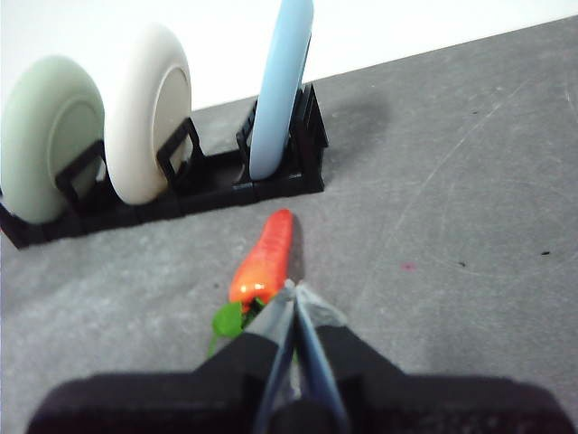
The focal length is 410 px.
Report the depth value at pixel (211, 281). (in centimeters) Approximately 35 cm.
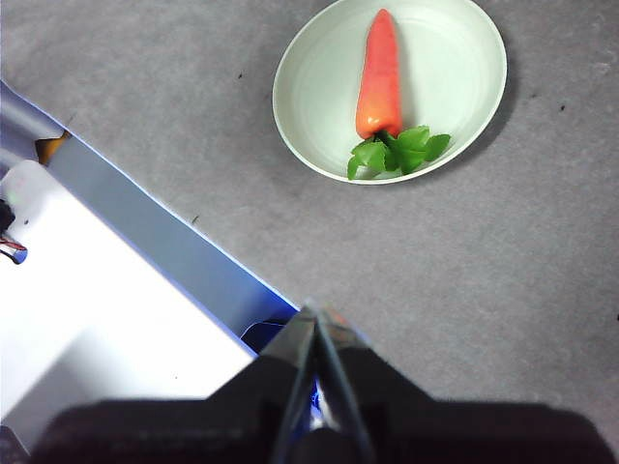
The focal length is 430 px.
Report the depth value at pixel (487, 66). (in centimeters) Approximately 36 cm.
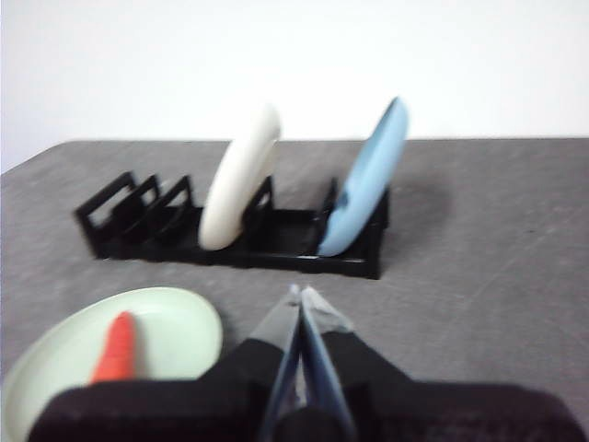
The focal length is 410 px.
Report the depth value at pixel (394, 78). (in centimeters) Approximately 75 cm.
